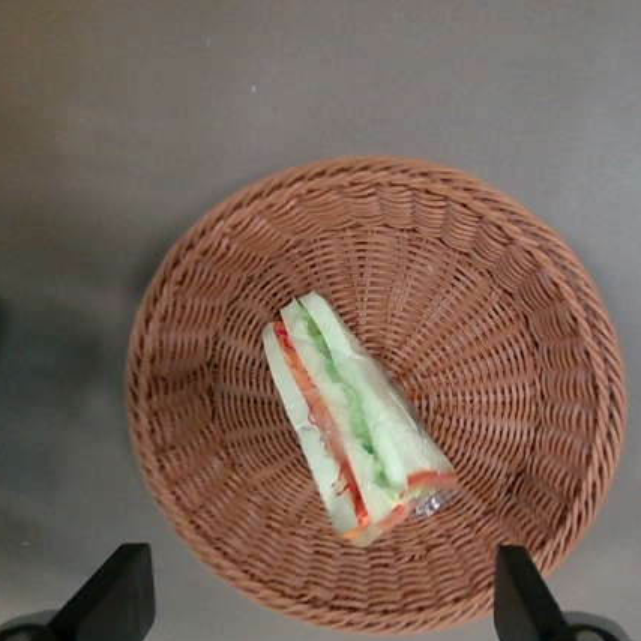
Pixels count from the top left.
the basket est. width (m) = 0.289
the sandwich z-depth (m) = 0.296
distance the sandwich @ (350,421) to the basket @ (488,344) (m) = 0.113
